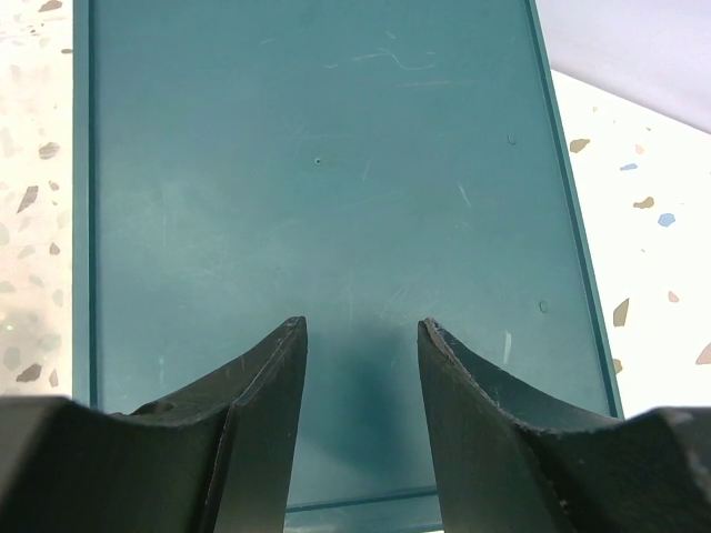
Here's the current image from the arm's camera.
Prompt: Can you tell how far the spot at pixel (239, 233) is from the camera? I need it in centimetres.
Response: around 19.7 cm

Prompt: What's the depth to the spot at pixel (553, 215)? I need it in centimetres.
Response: around 19.8 cm

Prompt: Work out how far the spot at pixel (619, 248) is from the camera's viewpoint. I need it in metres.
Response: around 0.359 m

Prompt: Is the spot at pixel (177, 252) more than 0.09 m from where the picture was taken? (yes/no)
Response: yes

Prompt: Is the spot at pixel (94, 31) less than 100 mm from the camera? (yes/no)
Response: no

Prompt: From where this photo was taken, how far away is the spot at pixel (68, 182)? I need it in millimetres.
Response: around 369 mm

